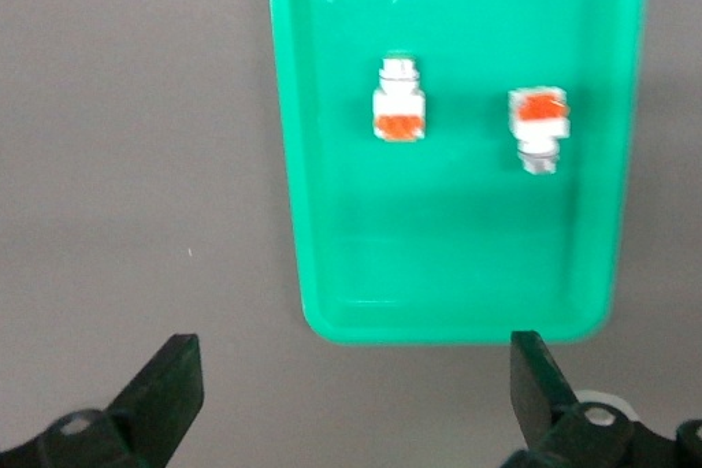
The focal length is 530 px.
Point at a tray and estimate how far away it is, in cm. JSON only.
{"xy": [333, 175], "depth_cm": 45.2}
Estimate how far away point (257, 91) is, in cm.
43.3
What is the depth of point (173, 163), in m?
0.46
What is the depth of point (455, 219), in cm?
46.2
